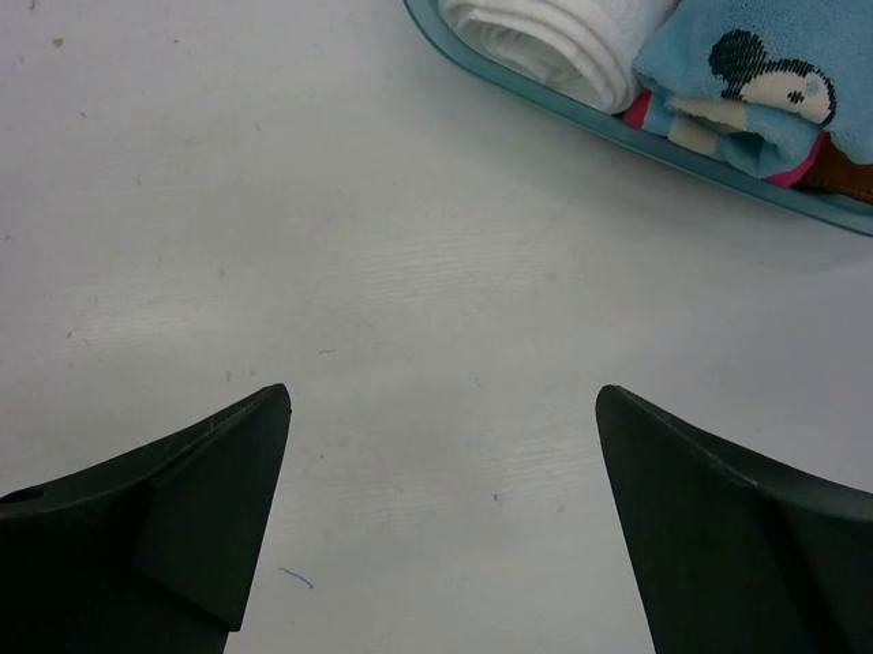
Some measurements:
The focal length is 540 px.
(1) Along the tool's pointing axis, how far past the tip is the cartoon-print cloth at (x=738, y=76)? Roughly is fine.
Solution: 14 cm
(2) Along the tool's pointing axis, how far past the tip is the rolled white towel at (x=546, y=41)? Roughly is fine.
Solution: 18 cm
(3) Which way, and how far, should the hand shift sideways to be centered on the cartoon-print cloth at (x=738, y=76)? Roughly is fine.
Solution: 12 cm right
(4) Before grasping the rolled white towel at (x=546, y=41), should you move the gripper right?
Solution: yes
